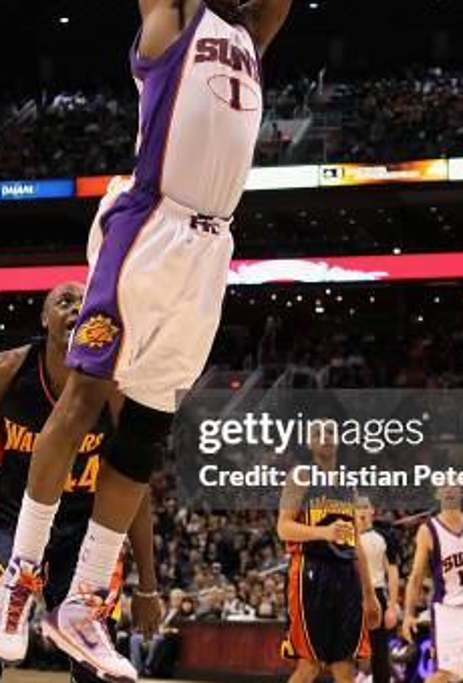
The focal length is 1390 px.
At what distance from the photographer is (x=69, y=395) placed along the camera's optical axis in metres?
3.86

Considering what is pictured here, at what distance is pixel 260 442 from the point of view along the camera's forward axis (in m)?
23.4

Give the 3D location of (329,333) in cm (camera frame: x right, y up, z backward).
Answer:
(207, 17, -2937)

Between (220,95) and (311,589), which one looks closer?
(220,95)

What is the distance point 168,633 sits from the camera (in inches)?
669

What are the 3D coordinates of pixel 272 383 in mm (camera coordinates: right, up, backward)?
(714, -726, -24038)

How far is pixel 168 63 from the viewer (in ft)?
12.7

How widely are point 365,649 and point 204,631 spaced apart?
27.1 feet

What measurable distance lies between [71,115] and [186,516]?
12.1 meters

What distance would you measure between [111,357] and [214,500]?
17093 mm

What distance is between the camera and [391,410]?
24590 mm

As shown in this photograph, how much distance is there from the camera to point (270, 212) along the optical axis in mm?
27440

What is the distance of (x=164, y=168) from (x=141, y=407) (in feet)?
2.43

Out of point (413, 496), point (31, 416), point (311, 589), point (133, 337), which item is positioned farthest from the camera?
point (413, 496)

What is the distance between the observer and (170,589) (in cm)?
1858

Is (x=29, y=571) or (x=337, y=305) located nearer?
(x=29, y=571)

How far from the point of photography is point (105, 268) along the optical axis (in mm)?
3842

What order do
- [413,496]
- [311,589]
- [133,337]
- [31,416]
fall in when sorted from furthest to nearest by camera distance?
[413,496]
[311,589]
[31,416]
[133,337]

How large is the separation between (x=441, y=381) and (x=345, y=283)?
347 cm

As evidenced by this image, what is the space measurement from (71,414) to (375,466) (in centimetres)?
1522

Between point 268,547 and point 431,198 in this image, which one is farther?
point 431,198

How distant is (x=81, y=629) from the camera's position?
3913 mm

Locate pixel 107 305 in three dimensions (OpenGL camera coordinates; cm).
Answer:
(-34, 10, -380)
